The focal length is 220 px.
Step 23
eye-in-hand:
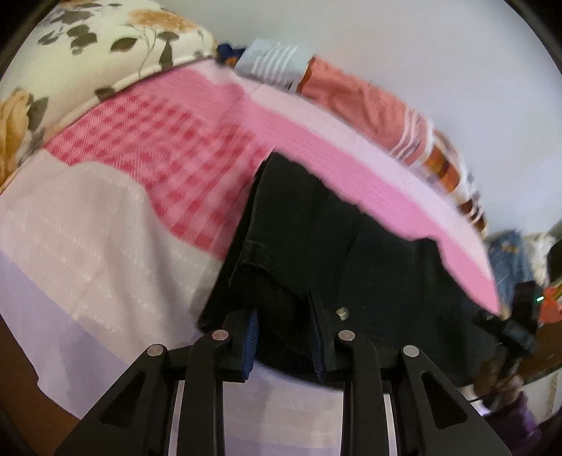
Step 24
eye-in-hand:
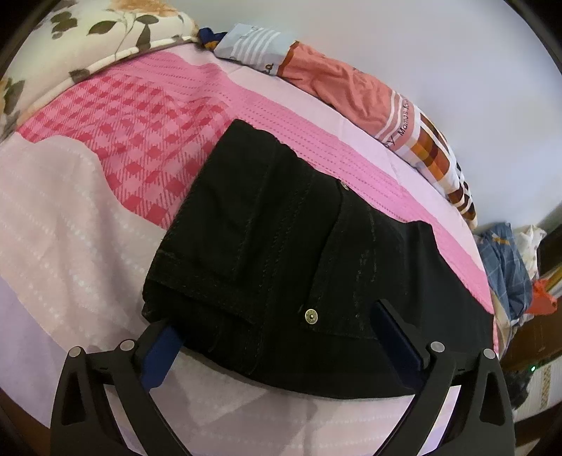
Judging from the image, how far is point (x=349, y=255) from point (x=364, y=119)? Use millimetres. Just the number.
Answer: 418
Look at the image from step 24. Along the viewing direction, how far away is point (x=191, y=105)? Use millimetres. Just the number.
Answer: 207
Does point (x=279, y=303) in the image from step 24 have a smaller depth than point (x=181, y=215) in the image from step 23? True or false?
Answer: true
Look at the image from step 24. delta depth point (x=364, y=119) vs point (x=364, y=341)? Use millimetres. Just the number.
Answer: 280
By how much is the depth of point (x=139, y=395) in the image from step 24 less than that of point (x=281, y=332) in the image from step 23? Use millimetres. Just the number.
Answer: 85
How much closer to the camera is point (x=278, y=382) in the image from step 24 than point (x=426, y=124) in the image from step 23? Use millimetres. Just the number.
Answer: 330
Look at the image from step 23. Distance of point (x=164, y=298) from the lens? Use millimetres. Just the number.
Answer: 125
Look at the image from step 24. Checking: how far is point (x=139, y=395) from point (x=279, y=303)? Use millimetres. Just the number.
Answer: 93
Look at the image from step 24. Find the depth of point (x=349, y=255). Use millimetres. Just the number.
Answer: 164
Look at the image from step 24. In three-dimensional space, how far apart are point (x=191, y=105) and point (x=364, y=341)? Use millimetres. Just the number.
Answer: 301
